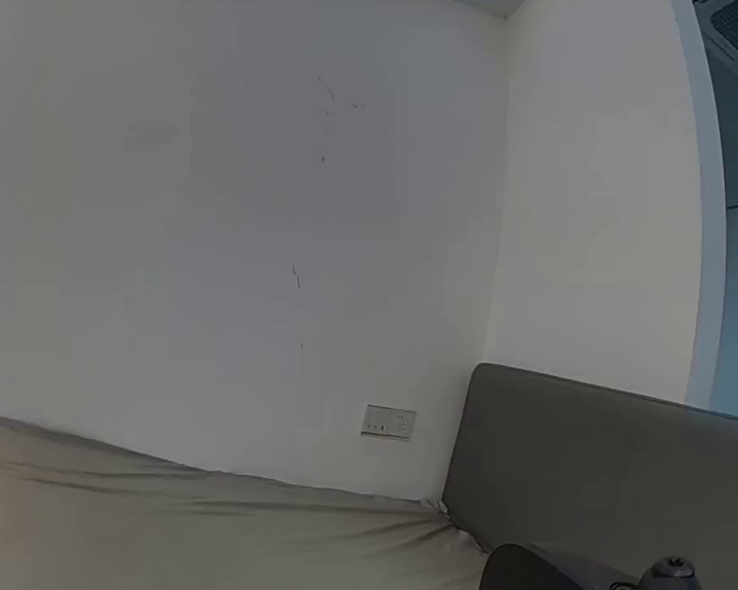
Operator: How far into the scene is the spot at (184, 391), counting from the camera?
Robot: 133 cm
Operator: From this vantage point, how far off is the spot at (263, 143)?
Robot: 142 cm
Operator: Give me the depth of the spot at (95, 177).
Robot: 126 cm
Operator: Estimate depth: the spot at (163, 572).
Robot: 72 cm
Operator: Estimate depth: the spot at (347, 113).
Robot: 151 cm
